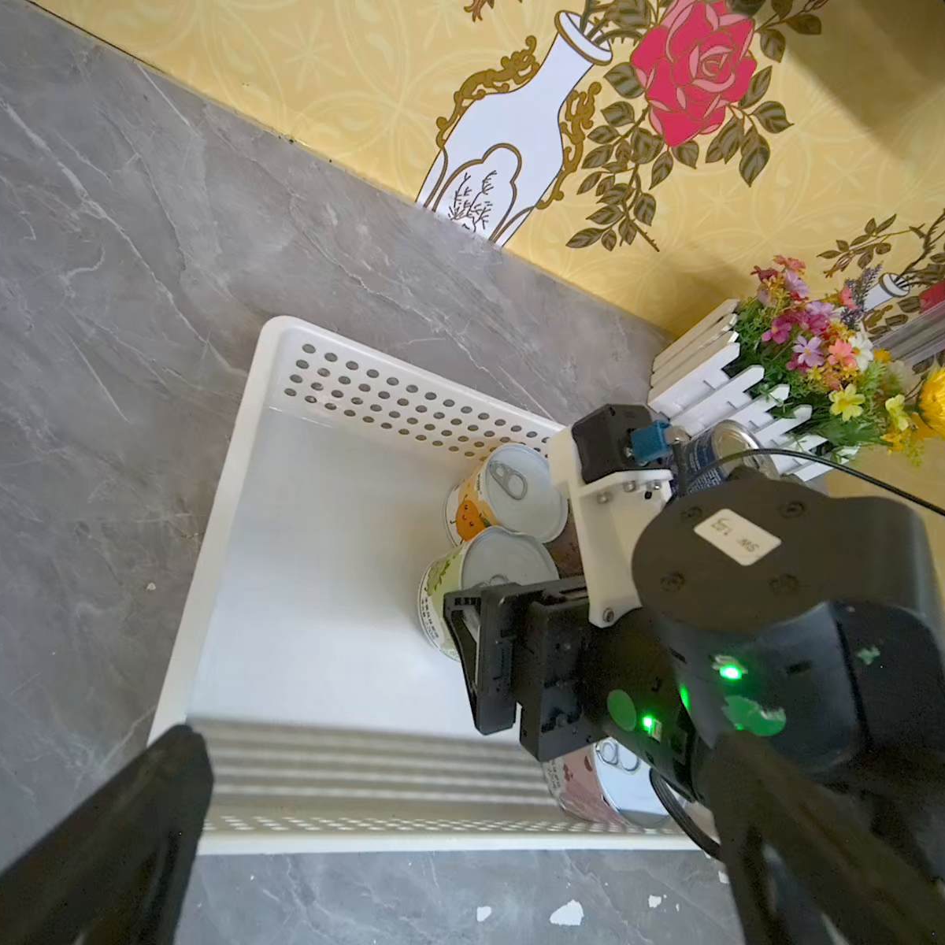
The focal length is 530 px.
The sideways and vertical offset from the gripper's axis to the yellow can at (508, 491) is 43 mm right and 106 mm down.
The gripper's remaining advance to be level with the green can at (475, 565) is 211 mm.
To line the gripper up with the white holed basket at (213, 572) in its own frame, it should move 109 mm left and 66 mm down.
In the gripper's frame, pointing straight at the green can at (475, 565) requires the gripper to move down.
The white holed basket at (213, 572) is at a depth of 244 mm.
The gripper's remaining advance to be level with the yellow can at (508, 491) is 272 mm.
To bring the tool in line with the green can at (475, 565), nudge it right.
